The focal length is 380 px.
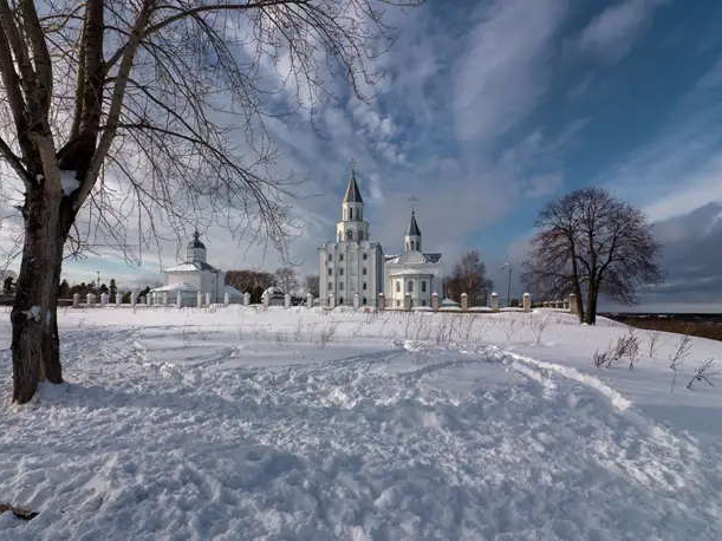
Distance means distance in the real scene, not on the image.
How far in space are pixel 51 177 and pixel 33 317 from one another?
1.60 m

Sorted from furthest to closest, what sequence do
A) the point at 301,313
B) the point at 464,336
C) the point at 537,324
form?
the point at 301,313 > the point at 537,324 > the point at 464,336

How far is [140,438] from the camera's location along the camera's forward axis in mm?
3141

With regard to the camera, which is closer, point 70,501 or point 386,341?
point 70,501

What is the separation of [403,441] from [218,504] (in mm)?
1567

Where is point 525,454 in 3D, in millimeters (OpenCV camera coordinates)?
(1351, 1514, 3089)

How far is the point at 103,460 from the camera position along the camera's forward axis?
109 inches

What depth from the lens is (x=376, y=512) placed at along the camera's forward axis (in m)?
2.31

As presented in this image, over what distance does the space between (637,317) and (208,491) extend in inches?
1675

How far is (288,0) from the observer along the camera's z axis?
4.65 meters

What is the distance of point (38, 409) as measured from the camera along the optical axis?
393 cm

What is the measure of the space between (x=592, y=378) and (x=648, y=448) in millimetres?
1956

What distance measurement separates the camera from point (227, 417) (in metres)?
3.68

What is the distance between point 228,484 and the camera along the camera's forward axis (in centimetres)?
250

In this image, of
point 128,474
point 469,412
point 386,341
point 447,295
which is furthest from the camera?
point 447,295

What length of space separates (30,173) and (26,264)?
105cm

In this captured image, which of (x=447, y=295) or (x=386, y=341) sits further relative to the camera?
(x=447, y=295)

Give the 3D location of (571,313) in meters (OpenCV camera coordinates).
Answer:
(16.96, 3.49, 30.29)

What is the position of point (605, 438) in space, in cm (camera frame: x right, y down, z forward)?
(221, 152, 339)

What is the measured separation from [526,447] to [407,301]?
3309 cm

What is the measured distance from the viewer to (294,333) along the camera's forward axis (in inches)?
365

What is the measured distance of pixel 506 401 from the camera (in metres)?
4.18

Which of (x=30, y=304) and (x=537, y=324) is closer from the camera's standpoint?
(x=30, y=304)
